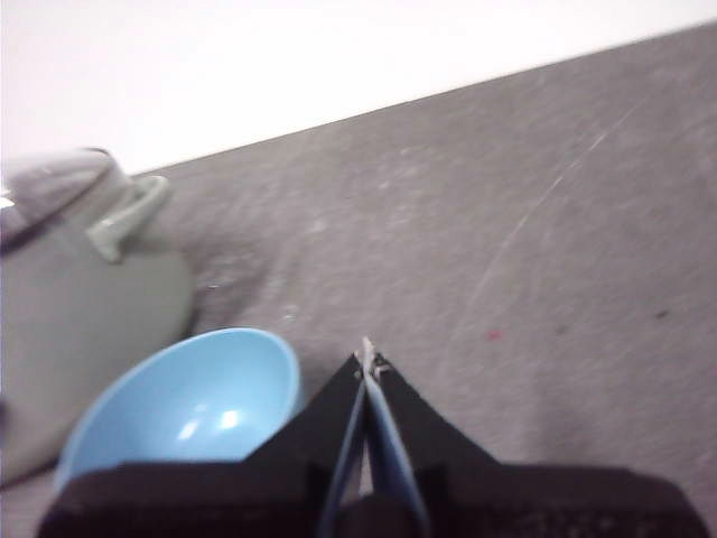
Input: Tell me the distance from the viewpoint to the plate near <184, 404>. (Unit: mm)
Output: 294
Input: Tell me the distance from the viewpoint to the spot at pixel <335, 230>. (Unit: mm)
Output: 479
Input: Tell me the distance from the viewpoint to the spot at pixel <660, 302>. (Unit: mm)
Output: 284
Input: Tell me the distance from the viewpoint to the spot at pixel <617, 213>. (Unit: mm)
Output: 362
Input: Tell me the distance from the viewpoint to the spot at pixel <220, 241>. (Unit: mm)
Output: 537
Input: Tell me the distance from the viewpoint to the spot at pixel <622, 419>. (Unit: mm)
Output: 234
